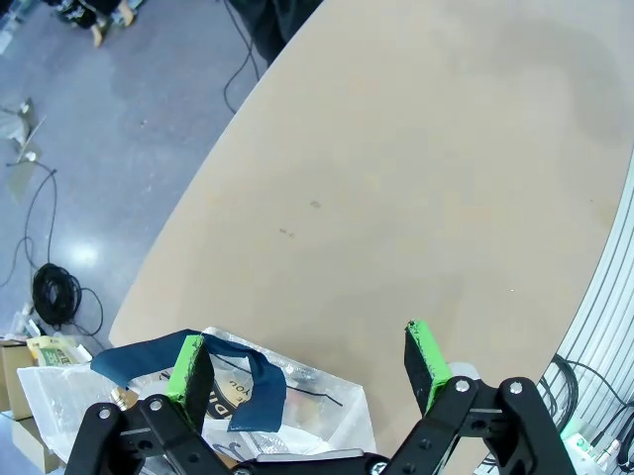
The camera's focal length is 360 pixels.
Q1. Estimate the true distance between pixel (x=269, y=338) and pixel (x=347, y=321). I need it in centimeters. Number only.
A1. 11.0

Q2. Estimate the true distance between pixel (x=64, y=126) and pixel (x=358, y=168). I need it in centimeters. Number only.
A2. 214.9

Q3. Estimate the true distance between pixel (x=228, y=153) and pixel (x=404, y=295). I need it in centimeters. Number only.
A3. 33.2

Q4. Is pixel (x=64, y=126) nearer to the camera than pixel (x=347, y=321), or the other way round?
A4. pixel (x=347, y=321)

Q5. Find the depth of pixel (x=269, y=338). I need it in centimeters. Number only.
A5. 48.4

Q6. Tell me how far into the scene pixel (x=228, y=153) sits, measured from the camera. I need it in centimeters. Number only.
A6. 52.9

Q7. Depth estimate for pixel (x=404, y=295), please. I need it in centimeters. Number only.
A7. 46.1

